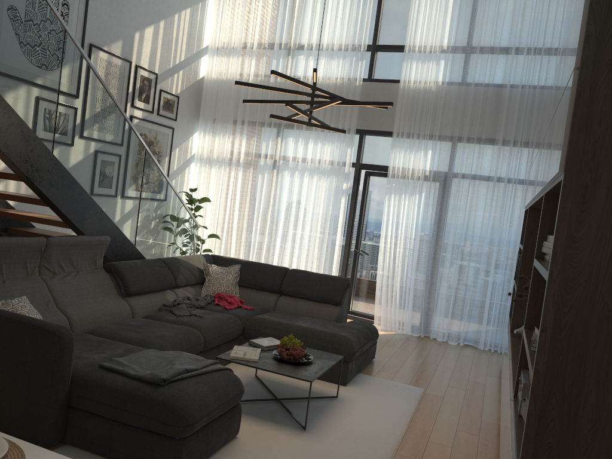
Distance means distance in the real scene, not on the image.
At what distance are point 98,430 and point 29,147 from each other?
201cm

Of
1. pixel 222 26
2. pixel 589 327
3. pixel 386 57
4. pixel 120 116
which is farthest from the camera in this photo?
pixel 222 26

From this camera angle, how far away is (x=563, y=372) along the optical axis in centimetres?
197

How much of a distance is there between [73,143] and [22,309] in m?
1.41

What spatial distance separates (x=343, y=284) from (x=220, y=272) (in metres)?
1.24

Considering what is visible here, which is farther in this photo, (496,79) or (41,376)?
(496,79)

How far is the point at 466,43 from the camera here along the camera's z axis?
20.7ft

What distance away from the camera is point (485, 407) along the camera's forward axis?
4283mm

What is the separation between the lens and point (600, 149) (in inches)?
75.8

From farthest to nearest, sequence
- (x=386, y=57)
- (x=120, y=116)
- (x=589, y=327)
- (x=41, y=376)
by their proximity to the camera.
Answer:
(x=386, y=57) > (x=120, y=116) > (x=41, y=376) > (x=589, y=327)

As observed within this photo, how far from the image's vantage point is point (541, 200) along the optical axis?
139 inches

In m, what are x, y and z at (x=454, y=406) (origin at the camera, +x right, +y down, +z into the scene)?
(1.18, 1.41, 4.21)

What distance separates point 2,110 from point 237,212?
13.3ft

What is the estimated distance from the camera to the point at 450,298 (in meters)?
6.33

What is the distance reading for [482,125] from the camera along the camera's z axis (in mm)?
6297

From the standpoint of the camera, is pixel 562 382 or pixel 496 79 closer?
pixel 562 382

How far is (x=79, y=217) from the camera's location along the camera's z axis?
13.6 ft

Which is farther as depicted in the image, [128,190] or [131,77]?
[131,77]

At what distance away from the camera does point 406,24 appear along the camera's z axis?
6.80 m

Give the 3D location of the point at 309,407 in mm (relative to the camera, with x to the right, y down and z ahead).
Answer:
(28, 1270, 3785)

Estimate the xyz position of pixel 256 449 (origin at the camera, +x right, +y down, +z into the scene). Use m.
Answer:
(-0.29, 1.27, 3.05)

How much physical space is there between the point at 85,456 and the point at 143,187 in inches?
106

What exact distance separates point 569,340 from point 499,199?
14.4 ft
